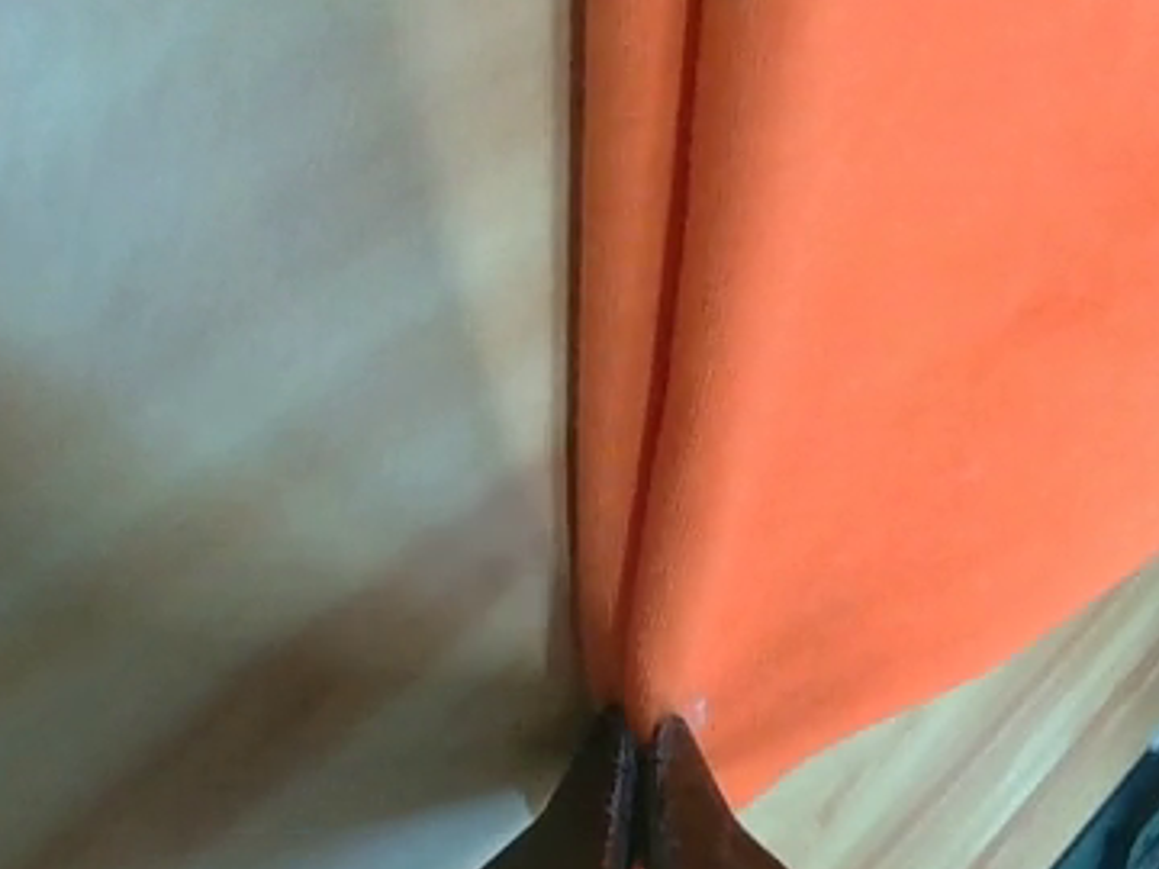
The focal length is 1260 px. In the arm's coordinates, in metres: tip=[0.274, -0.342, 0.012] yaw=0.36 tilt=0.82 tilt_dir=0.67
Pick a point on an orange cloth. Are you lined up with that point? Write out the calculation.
Orange cloth: at (1022, 133)
Where the gripper would land, going straight down: (609, 738)
Error right in the picture ≈ 0.056 m
Error up in the picture ≈ 0.062 m
Picture right, in the arm's axes = (cos(yaw), sin(yaw)) = (cos(0.36), sin(0.36)) = (0.936, 0.352)
Picture up, in the arm's axes = (-sin(yaw), cos(yaw)) = (-0.352, 0.936)
Move = error right × picture right + error up × picture up = 0.056 × (0.936, 0.352) + 0.062 × (-0.352, 0.936) = (0.031, 0.078) m
Target = tip + move = (0.274, -0.342) + (0.031, 0.078) = (0.305, -0.264) m
Distance to move = √(0.031² + 0.078²) = 0.084 m
Lined up (within 0.02 m)? 0.084 ≥ 0.02, so no
